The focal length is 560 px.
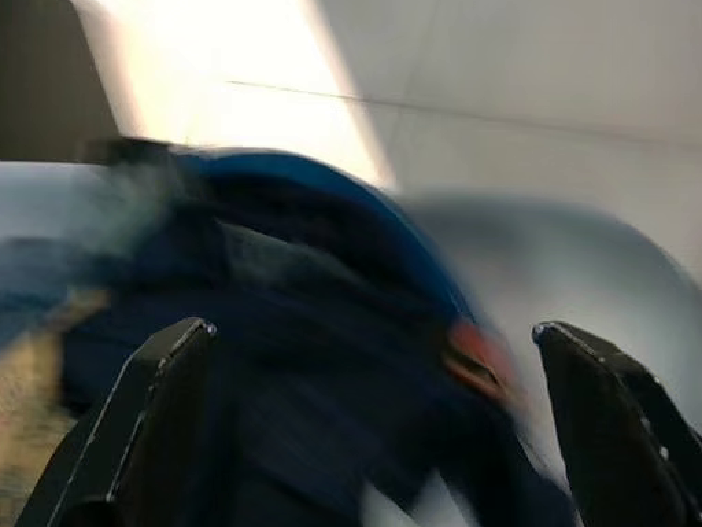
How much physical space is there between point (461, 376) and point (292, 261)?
0.097 metres

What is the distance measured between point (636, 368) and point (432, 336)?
120mm

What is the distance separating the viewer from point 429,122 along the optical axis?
2.944 feet

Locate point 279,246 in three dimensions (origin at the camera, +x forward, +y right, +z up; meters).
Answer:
(0.259, -0.033, 0.008)

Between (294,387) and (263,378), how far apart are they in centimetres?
1.1

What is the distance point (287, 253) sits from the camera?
0.841 feet

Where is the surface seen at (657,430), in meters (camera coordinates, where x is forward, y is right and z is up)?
(0.077, 0.042, -0.023)

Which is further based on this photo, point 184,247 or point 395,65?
point 395,65

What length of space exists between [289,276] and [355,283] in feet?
0.097

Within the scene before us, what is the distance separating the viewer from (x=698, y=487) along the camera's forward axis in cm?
7.0

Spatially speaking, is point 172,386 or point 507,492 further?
point 507,492

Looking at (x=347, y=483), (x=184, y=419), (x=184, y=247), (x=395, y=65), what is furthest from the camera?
(x=395, y=65)

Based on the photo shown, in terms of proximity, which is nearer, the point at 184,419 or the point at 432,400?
the point at 184,419

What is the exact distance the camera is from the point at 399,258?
0.800ft

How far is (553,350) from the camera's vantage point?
0.112 m

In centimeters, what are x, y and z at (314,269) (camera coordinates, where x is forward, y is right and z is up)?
(24.9, -1.6, -0.3)

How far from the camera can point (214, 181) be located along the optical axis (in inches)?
11.30

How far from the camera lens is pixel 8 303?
28.0cm

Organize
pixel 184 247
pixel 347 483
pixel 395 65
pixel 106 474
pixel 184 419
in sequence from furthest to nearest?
1. pixel 395 65
2. pixel 184 247
3. pixel 347 483
4. pixel 184 419
5. pixel 106 474

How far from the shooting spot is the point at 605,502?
0.087 m

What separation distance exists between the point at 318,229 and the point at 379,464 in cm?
12.6

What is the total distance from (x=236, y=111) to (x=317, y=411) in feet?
3.406

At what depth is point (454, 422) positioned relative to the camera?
0.180 meters
